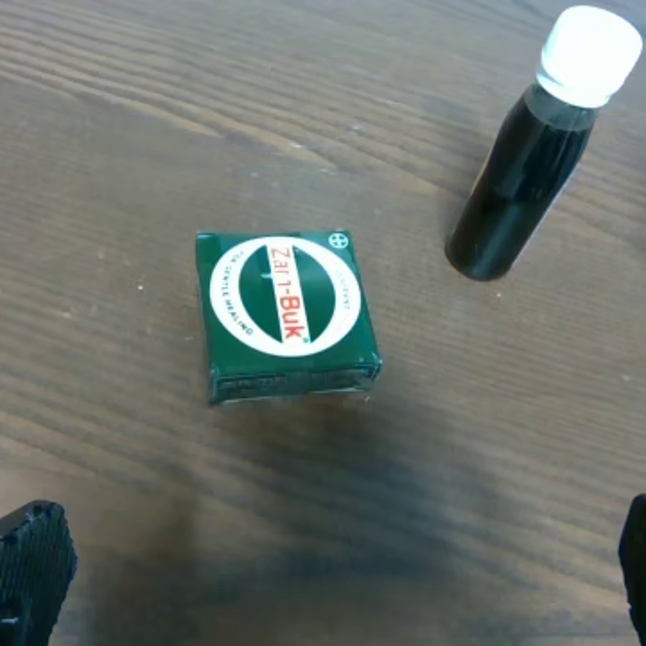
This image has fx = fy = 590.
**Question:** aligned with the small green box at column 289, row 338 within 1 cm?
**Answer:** nope

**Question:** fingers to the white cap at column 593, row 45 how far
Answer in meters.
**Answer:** roughly 0.183 m

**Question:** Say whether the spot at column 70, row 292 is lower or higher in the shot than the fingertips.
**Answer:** higher

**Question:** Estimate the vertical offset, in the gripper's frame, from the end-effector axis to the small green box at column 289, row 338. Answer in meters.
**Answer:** down 0.023 m

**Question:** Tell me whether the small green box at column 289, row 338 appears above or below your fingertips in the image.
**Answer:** above

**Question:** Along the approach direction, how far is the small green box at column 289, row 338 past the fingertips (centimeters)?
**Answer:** roughly 11.2 cm

